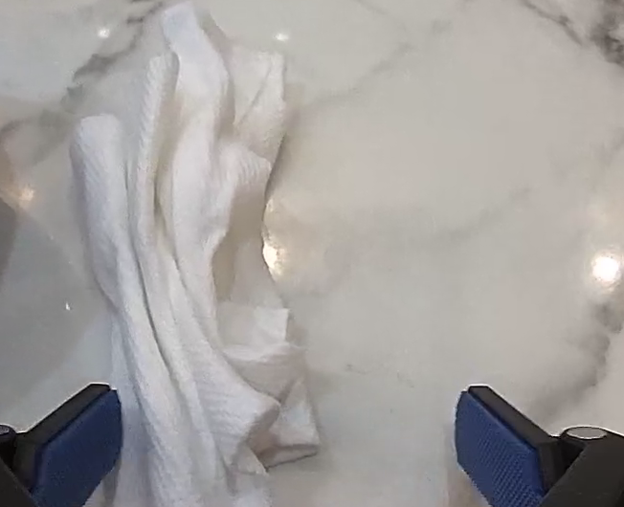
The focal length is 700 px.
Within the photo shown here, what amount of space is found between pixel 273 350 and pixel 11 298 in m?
0.080

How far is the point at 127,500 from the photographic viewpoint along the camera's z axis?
154mm

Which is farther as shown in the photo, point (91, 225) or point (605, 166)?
point (605, 166)

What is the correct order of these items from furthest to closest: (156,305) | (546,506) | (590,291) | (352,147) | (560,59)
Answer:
(560,59) → (352,147) → (590,291) → (156,305) → (546,506)

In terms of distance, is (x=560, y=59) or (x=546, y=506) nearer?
(x=546, y=506)

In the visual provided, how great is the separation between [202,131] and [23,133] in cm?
8.1

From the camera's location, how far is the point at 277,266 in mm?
201

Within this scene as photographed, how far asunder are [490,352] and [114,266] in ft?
0.331

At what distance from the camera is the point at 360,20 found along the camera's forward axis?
0.270 m

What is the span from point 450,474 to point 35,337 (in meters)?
0.114

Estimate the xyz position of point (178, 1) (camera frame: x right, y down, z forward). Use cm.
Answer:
(-5.3, -10.0, 27.1)

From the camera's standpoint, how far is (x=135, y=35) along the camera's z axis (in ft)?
0.843

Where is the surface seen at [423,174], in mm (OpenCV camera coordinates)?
(35, -25, 224)

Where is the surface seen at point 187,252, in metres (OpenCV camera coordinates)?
(-0.029, 0.000, 0.166)

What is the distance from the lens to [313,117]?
9.30 inches

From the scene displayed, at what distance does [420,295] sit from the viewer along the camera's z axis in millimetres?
199

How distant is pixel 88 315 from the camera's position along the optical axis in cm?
18.8

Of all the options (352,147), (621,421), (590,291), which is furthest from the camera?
(352,147)

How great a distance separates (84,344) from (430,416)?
92 mm

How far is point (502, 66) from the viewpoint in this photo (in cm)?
25.9

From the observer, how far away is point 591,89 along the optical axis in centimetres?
25.7

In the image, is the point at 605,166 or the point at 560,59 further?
the point at 560,59

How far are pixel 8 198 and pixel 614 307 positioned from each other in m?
0.188
